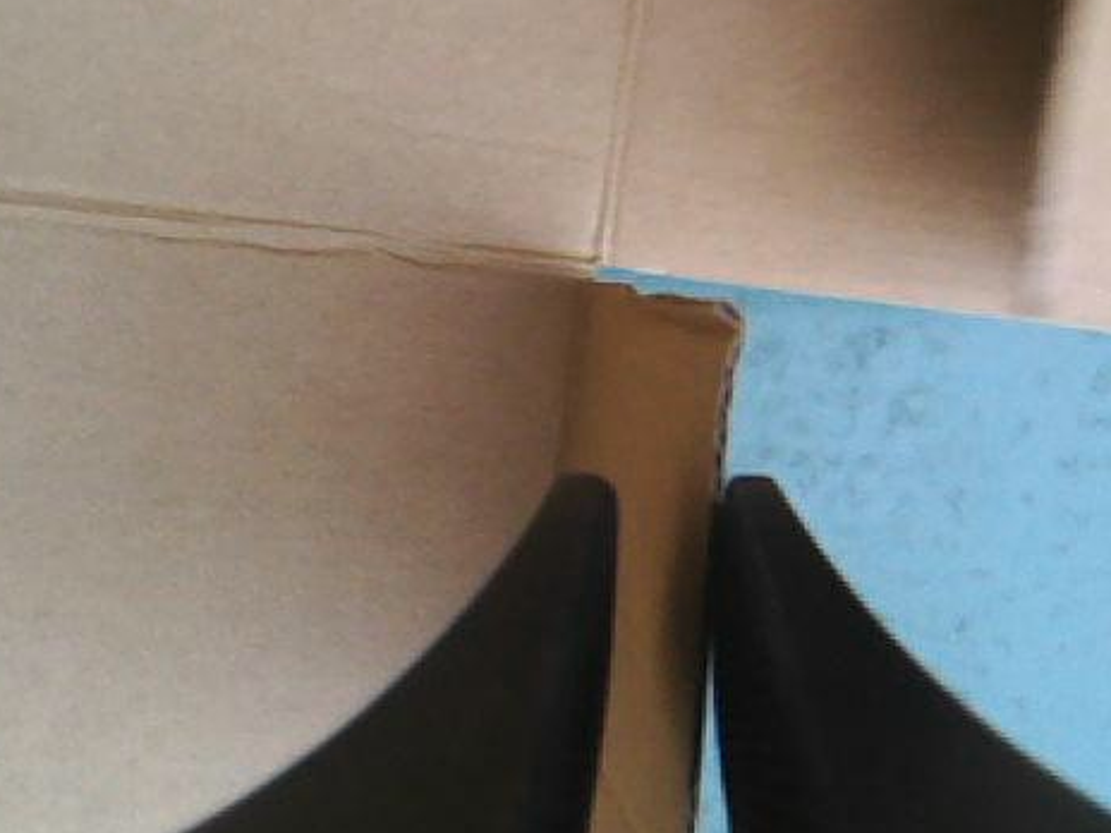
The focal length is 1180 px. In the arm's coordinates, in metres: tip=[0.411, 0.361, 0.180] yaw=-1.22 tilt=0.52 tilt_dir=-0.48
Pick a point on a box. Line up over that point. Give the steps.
Box: pixel (307, 53)
Spot straight below the gripper: (477, 435)
Gap right in the picture: about -0.027 m
Gap up in the picture: about 0.060 m
Picture right, in the arm's axes = (cos(yaw), sin(yaw)) = (cos(-1.22), sin(-1.22)) = (0.344, -0.939)
Picture up, in the arm's axes = (-sin(yaw), cos(yaw)) = (0.939, 0.344)
Move = gap right * picture right + gap up * picture up = -0.027 * (0.344, -0.939) + 0.060 * (0.939, 0.344) = (0.047, 0.046) m
Target = tip + move = (0.411, 0.361) + (0.047, 0.046) = (0.458, 0.407) m
Distance to move = sqrt(0.047^2 + 0.046^2) = 0.066 m
Lined up to begin with (within 0.02 m)? 0.066 >= 0.02, so no
